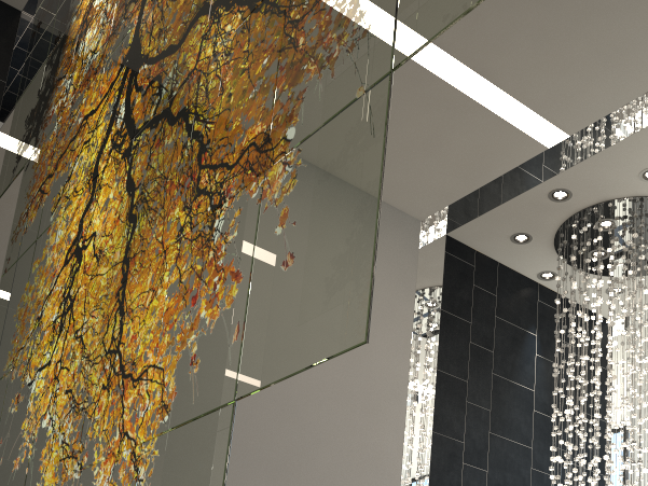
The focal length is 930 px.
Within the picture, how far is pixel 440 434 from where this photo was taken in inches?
299

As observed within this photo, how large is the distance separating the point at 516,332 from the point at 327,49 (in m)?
6.77

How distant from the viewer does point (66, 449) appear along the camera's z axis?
2.75m

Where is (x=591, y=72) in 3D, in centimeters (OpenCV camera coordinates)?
(176, -108, 659)

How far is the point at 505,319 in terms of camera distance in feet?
28.2

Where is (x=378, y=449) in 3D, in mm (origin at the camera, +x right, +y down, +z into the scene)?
(431, 1590, 7153)

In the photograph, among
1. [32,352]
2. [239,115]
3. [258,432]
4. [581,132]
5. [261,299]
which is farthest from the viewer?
[581,132]

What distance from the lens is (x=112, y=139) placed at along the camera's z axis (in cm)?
339

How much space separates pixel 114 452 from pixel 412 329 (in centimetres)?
556

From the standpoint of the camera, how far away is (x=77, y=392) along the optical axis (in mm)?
2837

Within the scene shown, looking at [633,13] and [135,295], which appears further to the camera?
[633,13]

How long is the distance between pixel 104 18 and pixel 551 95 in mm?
3702

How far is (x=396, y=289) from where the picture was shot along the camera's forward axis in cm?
787

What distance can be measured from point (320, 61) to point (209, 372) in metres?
0.72

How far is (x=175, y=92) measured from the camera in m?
2.99

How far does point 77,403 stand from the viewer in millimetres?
2805

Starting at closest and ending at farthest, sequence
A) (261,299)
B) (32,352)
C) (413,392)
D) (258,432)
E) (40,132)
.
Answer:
(261,299)
(32,352)
(40,132)
(258,432)
(413,392)

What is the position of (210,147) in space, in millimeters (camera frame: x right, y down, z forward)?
(-297, -239, 2589)

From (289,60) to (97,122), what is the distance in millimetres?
1475

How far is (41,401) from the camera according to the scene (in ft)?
10.2

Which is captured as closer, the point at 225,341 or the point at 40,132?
the point at 225,341

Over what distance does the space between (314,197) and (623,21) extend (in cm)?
474
